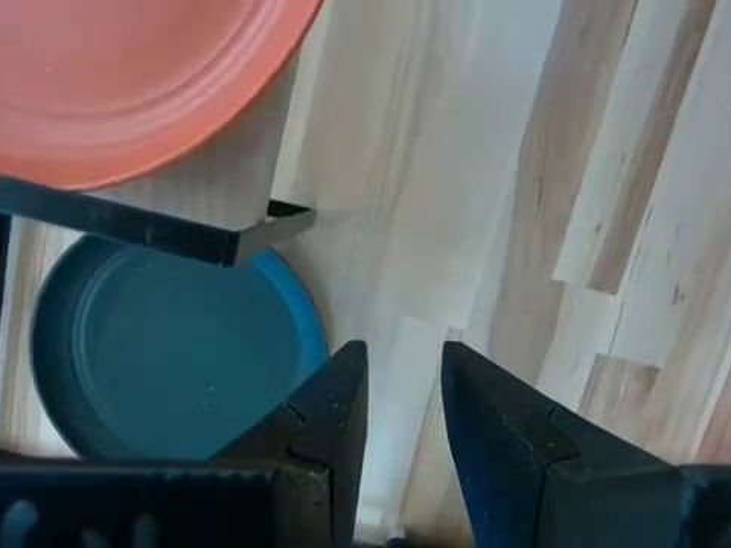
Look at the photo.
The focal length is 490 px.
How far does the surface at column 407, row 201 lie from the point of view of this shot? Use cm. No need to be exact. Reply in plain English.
Close to 32 cm.
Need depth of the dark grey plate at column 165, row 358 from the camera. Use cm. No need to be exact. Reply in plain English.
Somewhere near 34 cm.
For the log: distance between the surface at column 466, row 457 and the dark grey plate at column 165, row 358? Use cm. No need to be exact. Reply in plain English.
approx 30 cm
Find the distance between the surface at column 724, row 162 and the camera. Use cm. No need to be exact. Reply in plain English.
31 cm, roughly.
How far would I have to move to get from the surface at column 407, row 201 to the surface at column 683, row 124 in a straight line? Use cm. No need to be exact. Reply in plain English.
Around 18 cm.
